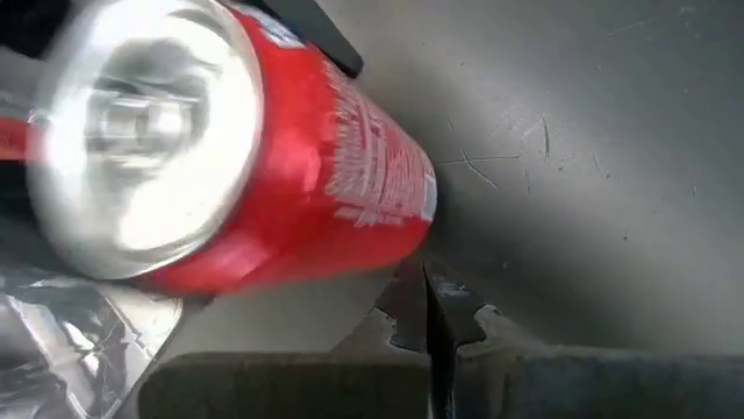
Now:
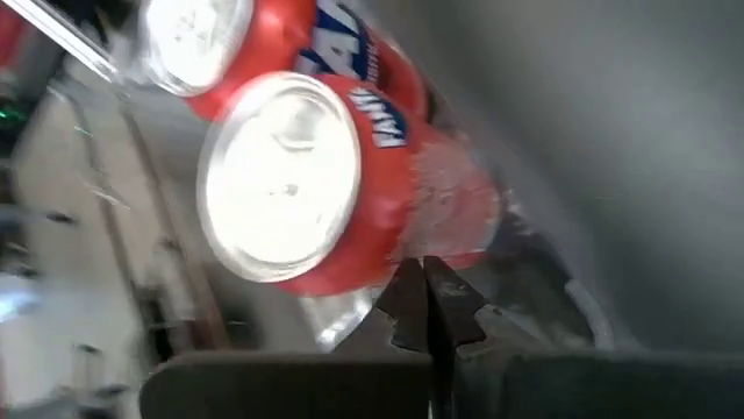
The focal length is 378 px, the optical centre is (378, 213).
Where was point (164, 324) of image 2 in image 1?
out of view
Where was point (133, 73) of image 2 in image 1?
out of view
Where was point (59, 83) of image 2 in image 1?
out of view
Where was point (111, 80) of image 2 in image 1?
out of view
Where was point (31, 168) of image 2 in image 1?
out of view
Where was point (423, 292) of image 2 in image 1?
on the gripper
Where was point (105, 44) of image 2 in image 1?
out of view
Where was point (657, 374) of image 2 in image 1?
on the gripper
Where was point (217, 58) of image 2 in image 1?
out of view
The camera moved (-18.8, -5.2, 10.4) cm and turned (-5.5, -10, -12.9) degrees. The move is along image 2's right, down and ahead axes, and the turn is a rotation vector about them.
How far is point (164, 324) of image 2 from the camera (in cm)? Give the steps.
In image 1: out of view, so can't triangulate
Depth ≈ 27.3 cm
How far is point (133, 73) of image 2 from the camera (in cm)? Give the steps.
In image 1: out of view, so can't triangulate
Depth ≈ 39.1 cm
